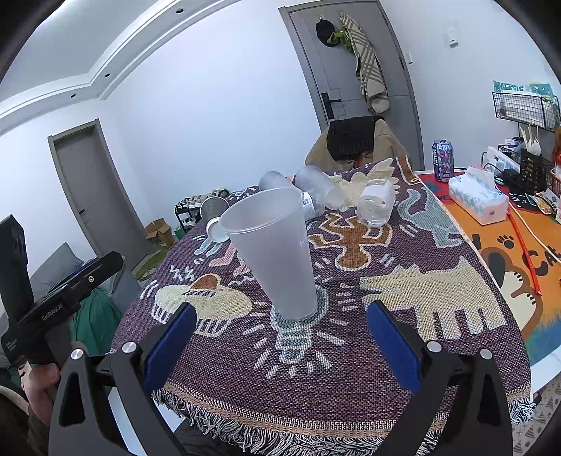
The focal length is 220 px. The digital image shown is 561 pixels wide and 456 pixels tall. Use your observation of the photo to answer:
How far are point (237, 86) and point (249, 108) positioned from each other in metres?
0.257

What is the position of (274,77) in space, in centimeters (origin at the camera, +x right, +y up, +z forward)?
(-5.4, 138.5, 145.1)

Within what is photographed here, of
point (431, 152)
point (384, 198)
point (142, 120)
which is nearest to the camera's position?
point (384, 198)

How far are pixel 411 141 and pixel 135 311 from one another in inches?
82.93

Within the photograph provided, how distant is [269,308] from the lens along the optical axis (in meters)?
0.297

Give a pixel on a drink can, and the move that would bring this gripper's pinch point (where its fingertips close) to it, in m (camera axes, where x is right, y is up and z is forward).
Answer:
(443, 156), offset (0.435, 0.261, 0.294)

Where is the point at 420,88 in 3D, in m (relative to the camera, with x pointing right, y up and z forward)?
(1.087, 1.172, 1.081)

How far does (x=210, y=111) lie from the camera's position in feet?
5.587

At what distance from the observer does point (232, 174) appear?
2045 mm

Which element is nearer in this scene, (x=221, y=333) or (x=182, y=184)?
(x=221, y=333)

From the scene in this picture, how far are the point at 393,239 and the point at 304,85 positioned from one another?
1.706 m

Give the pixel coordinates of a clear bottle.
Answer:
[377, 202]

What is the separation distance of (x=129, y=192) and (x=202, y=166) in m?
1.347

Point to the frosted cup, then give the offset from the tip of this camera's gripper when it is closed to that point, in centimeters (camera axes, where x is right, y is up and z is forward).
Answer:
(277, 256), offset (-0.4, 2.2, 6.7)

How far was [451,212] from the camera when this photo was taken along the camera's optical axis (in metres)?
0.353

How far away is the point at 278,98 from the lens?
5.116 ft

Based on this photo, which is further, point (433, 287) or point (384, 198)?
point (384, 198)

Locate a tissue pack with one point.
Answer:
(477, 198)

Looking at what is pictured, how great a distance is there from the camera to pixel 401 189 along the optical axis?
1.610 feet

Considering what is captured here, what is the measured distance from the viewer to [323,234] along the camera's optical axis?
1.379 ft

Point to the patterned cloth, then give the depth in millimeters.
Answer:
[351,368], 187 millimeters

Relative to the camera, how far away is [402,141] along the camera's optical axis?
1.517 m
